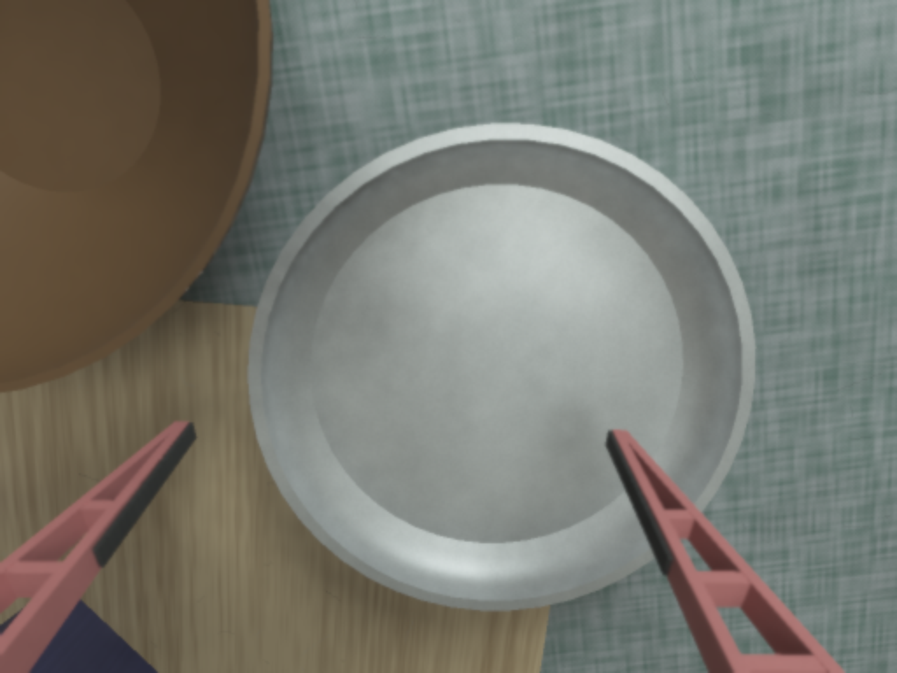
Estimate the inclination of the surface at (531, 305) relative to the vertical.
about 90 deg
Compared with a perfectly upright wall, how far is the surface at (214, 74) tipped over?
about 49 deg
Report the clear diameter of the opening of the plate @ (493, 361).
about 14.5 cm
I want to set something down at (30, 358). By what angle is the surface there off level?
about 63 deg
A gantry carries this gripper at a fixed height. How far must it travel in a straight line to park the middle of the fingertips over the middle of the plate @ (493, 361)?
about 2.9 cm
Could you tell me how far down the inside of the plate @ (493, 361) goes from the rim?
about 1.5 cm
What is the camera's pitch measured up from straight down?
about 12 deg
